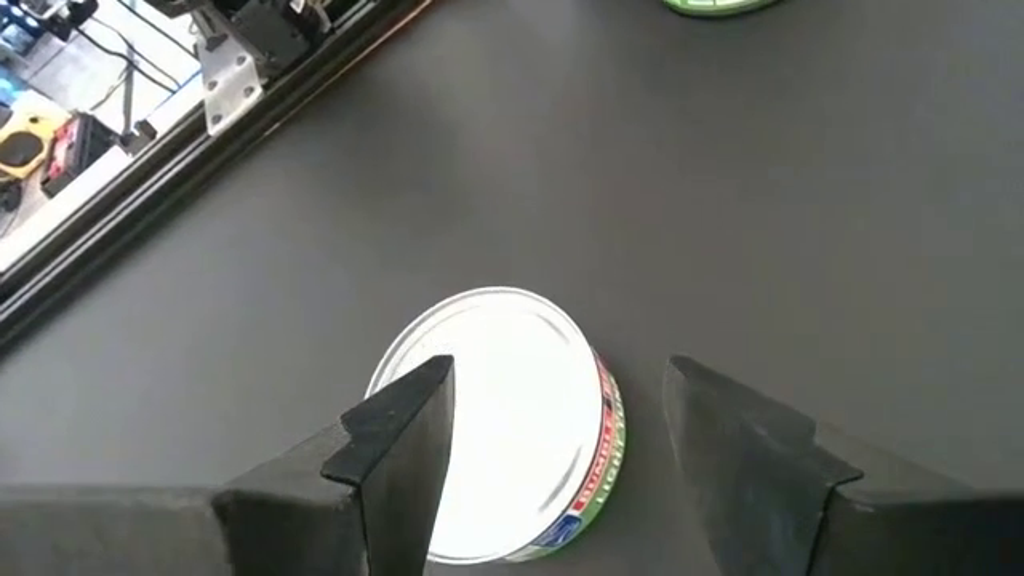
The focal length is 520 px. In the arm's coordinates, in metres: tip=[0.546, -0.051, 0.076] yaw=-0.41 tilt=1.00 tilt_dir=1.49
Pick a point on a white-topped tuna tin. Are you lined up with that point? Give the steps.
White-topped tuna tin: at (504, 418)
Spot straight below the gripper: (652, 462)
Offset right in the image: about -0.033 m
Offset up in the image: about 0.008 m
Image right, in the arm's axes = (cos(yaw), sin(yaw)) = (cos(-0.41), sin(-0.41)) = (0.917, -0.399)
Image up, in the arm's axes = (-sin(yaw), cos(yaw)) = (0.399, 0.917)
Move = offset right * image right + offset up * image up = -0.033 * (0.917, -0.399) + 0.008 * (0.399, 0.917) = (-0.027, 0.021) m
Target = tip + move = (0.546, -0.051) + (-0.027, 0.021) = (0.519, -0.030) m
Distance to move = sqrt((-0.027)^2 + 0.021^2) = 0.034 m
Lined up (within 0.02 m)? 0.034 >= 0.02, so no
